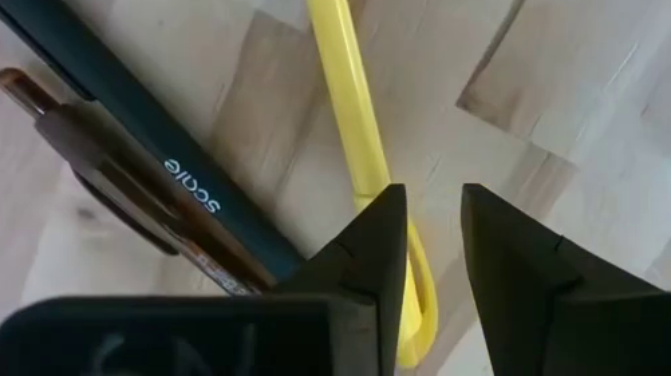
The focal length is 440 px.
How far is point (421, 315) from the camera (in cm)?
13.0
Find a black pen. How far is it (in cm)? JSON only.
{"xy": [24, 2], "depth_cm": 9.4}
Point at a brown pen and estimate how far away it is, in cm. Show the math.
Pixel: (138, 200)
Endpoints: (107, 208), (141, 169)
Size in the image = sqrt((141 - 107)^2 + (208 - 169)^2) = 52 px
Real size ≈ 1.3 cm
Distance from the camera = focal length * real size / size in the image = 440 * 1.3 / 52 = 11.0 cm
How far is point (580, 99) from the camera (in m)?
0.120
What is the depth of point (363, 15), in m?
0.107
